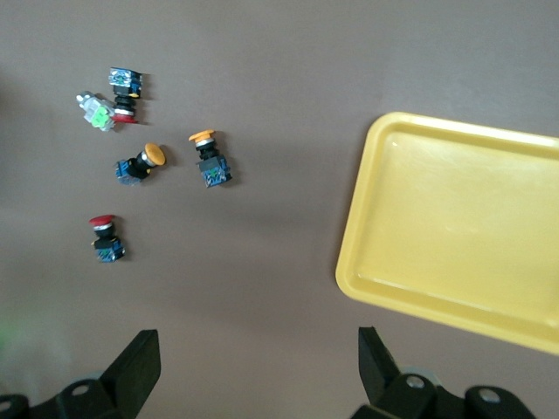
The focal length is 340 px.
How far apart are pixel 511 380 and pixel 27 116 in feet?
2.892

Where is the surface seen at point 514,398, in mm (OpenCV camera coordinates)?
(65, 52, 94)

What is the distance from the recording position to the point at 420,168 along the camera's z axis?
450mm

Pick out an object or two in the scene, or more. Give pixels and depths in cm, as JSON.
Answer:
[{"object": "yellow tray", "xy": [367, 262], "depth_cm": 49.7}]

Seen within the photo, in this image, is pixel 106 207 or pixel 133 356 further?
pixel 106 207

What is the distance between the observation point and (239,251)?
1.788ft

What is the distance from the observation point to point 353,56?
0.438m

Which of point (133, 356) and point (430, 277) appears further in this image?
point (430, 277)

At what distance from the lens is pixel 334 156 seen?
18.65 inches

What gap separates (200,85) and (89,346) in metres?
0.558

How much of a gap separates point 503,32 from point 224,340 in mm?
600

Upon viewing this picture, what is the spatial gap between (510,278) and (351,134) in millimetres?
290

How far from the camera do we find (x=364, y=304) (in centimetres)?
50.9

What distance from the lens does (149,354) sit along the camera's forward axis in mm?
139

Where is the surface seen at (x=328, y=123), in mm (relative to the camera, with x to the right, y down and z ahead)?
(65, -121, 465)

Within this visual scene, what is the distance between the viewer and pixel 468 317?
457mm

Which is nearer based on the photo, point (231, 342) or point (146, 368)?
point (146, 368)

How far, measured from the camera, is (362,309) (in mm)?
512
